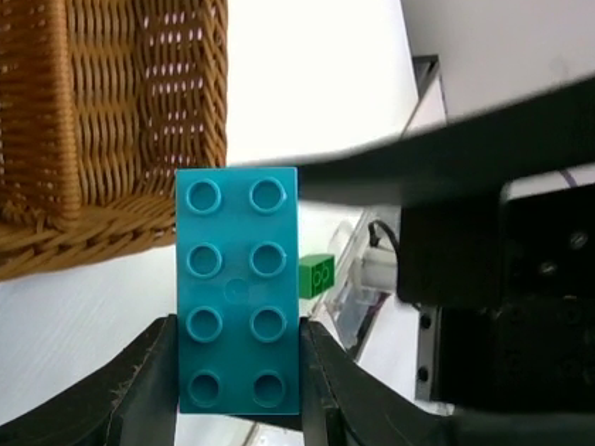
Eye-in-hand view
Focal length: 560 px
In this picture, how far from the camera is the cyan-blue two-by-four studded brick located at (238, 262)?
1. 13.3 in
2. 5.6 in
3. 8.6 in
2
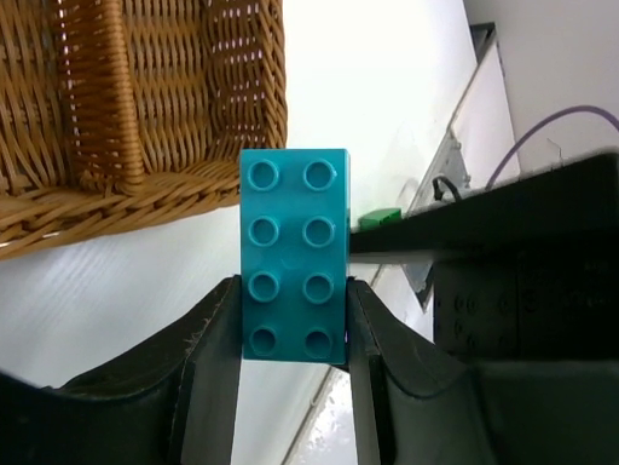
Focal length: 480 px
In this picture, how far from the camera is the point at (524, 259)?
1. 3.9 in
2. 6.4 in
2
